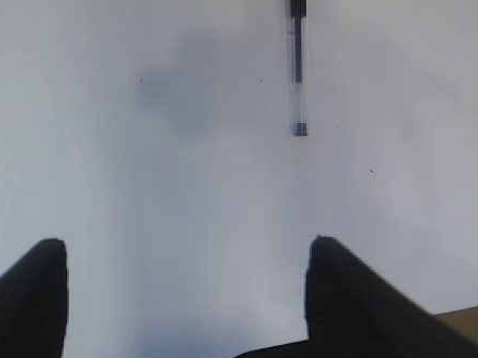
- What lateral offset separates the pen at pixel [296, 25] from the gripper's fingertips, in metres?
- 0.079 m right
